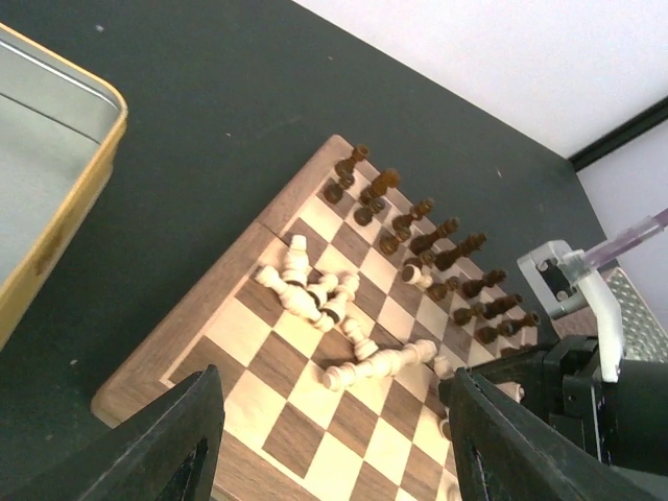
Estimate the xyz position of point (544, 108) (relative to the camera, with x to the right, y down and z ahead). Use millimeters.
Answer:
(378, -264, 736)

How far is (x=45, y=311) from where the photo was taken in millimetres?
210

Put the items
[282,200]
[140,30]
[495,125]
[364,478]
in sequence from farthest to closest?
[495,125] → [140,30] → [282,200] → [364,478]

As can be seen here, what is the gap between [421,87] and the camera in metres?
0.58

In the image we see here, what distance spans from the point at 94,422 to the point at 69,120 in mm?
176

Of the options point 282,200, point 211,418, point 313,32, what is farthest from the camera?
point 313,32

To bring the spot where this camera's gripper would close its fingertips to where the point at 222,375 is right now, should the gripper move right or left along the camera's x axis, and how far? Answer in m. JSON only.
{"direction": "left", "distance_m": 0.062}

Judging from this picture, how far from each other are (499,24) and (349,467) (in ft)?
2.01

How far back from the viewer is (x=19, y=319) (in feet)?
0.66

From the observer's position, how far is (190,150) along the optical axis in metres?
0.31

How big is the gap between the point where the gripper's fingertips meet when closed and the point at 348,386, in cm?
17.6

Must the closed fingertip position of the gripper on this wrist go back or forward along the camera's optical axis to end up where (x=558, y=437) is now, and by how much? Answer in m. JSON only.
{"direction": "back", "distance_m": 0.033}

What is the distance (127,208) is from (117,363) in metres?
0.10

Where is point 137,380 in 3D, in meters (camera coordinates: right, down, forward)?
(-0.096, 0.061, 0.197)

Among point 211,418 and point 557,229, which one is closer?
point 211,418

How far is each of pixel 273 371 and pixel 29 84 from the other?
0.705 feet

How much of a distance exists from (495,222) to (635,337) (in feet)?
0.91

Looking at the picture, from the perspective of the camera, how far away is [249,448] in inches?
8.40

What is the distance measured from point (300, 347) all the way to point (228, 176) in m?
0.14

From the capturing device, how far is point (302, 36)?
467mm

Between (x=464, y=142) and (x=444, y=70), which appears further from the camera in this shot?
(x=444, y=70)

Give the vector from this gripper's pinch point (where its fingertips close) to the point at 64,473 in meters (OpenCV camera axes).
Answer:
(-0.036, -0.005, -0.043)

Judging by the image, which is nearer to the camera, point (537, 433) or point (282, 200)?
point (537, 433)

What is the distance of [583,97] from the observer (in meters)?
0.72

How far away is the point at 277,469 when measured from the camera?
0.710ft

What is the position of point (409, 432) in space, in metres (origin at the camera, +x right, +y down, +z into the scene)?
(0.050, 0.120, 0.275)

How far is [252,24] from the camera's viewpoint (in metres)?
0.42
